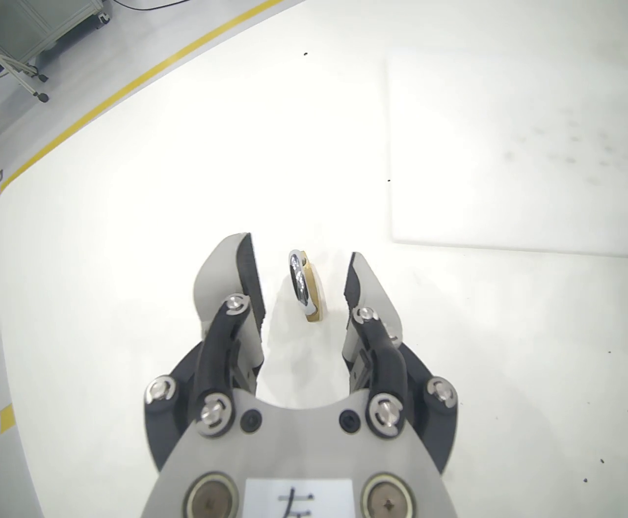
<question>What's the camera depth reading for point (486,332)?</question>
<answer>~15.4 cm</answer>
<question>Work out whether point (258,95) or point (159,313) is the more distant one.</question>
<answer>point (258,95)</answer>
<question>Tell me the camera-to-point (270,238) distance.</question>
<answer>~19.2 cm</answer>
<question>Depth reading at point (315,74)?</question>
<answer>~22.8 cm</answer>
